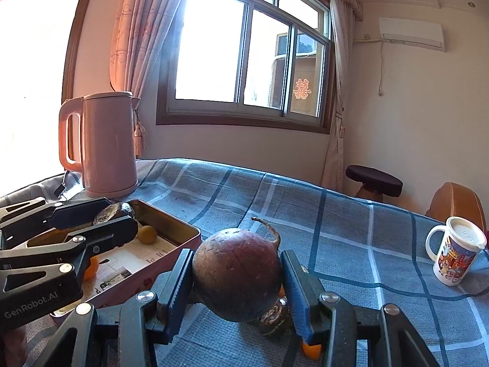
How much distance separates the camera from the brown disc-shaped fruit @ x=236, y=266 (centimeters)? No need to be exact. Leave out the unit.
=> 9
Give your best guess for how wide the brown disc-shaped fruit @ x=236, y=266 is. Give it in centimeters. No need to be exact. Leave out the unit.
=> 4
